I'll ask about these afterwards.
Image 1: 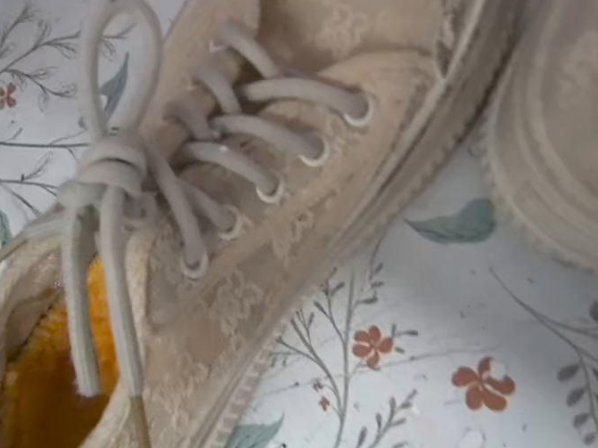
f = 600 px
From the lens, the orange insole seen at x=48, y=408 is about 16.8 cm away.
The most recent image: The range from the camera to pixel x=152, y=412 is 15.1 cm.
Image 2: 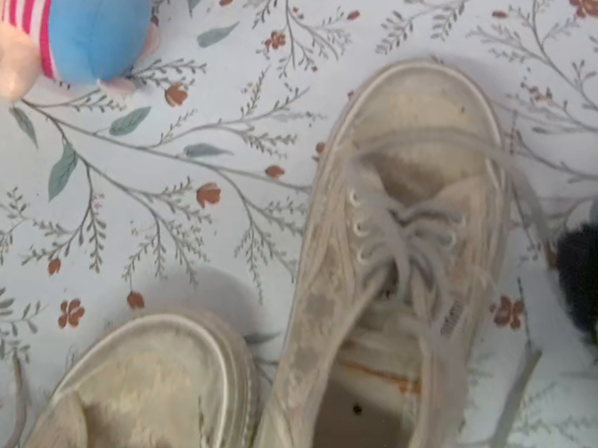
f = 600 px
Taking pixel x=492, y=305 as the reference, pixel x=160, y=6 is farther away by 8.6 cm.
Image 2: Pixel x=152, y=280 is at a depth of 34.1 cm.
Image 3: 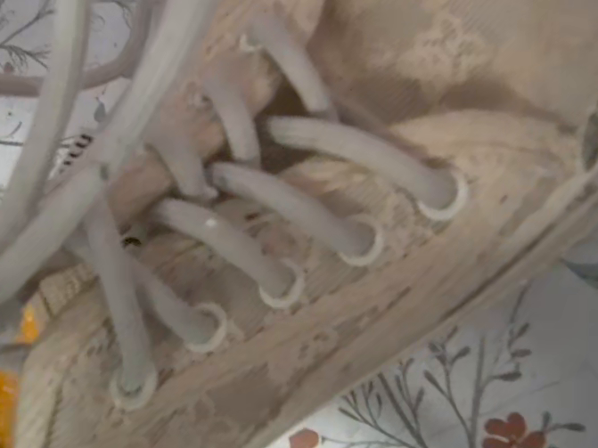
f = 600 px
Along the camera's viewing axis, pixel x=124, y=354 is 10.1 cm out.
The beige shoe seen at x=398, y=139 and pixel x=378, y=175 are 0.8 cm apart.
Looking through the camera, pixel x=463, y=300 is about 12.7 cm away.
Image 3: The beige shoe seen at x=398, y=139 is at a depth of 12.4 cm.
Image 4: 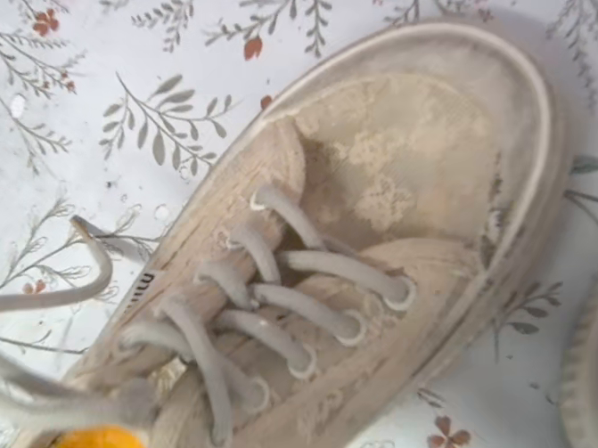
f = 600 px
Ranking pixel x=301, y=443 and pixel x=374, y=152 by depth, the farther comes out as pixel x=374, y=152.
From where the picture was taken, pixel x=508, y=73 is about 18.7 cm away.
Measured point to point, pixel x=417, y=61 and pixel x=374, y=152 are 2.8 cm apart.
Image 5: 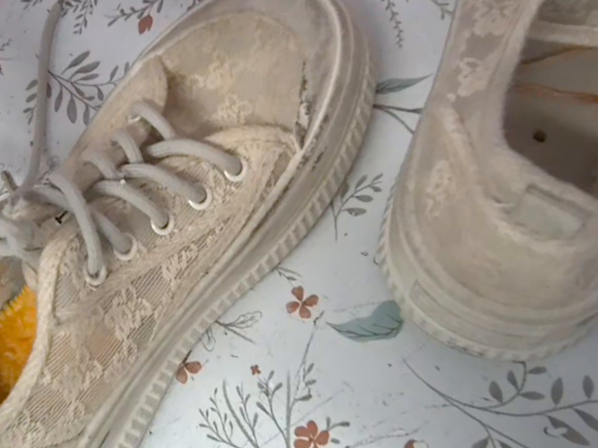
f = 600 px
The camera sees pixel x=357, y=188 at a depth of 26.4 cm.
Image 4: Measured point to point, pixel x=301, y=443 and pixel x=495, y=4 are 17.6 cm apart.
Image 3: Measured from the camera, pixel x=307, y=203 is 11.9 cm away.
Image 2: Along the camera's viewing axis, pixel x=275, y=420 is 25.1 cm out.
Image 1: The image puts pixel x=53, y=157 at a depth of 24.6 cm.
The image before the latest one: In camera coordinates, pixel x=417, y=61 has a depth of 19.3 cm.
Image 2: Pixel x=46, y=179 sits 36.7 cm from the camera.
